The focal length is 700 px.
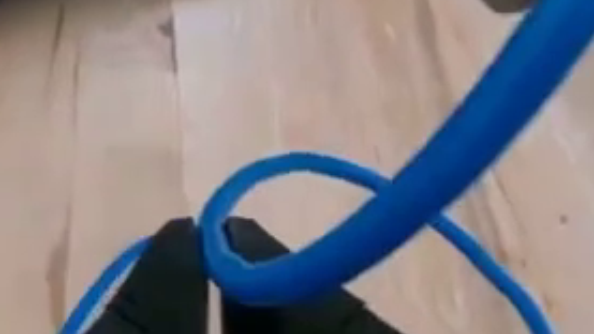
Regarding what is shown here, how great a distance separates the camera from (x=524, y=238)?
0.301 m

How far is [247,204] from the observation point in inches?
10.86

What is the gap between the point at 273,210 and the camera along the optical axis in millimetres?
277

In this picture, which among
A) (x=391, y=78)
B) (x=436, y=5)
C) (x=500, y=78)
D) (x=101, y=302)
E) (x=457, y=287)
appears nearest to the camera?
(x=500, y=78)

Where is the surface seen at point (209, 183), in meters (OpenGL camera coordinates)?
(-0.036, -0.006, -0.277)

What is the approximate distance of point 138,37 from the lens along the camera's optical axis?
0.310 metres

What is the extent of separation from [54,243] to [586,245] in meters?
0.209

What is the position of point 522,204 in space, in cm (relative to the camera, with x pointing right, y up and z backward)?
(8.9, -1.5, -31.0)

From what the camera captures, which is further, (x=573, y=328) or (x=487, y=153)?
(x=573, y=328)

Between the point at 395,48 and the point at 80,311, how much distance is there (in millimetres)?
197

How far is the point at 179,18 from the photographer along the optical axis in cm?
32.4

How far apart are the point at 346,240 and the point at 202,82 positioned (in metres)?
0.246

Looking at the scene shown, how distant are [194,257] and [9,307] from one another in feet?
0.545

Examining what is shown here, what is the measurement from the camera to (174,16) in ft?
1.063

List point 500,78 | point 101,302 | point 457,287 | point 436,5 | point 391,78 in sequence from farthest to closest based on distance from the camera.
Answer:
point 436,5 > point 391,78 > point 457,287 > point 101,302 > point 500,78

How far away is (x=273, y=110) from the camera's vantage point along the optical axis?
306 mm

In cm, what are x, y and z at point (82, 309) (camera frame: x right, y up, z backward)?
(-7.4, -4.9, -23.2)

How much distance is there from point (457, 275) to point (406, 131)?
6.7 cm

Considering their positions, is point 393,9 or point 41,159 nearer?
point 41,159

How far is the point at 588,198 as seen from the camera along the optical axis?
321 mm

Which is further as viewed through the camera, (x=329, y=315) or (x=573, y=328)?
(x=573, y=328)

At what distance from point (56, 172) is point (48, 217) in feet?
0.067

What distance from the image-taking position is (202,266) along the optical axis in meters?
0.087
